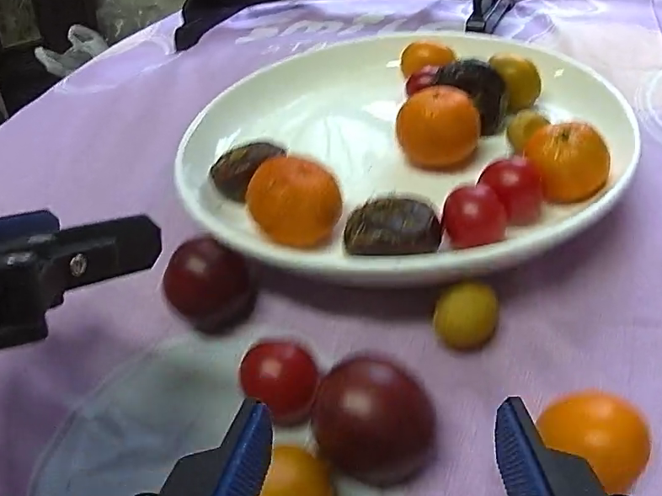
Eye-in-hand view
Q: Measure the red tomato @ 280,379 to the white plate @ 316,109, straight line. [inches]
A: The distance is about 8.8 in.
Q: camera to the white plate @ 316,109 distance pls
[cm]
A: The depth is 34.0 cm.
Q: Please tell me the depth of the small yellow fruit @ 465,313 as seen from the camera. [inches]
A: 7.5 in from the camera.
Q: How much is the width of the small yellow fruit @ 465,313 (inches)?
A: It's about 1.0 in across.
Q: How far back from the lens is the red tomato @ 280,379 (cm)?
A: Roughly 17.4 cm from the viewpoint.
